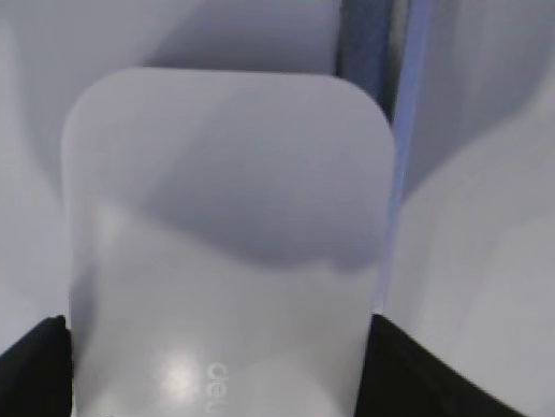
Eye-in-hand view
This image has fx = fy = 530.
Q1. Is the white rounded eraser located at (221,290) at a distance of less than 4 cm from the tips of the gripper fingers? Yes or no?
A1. Yes.

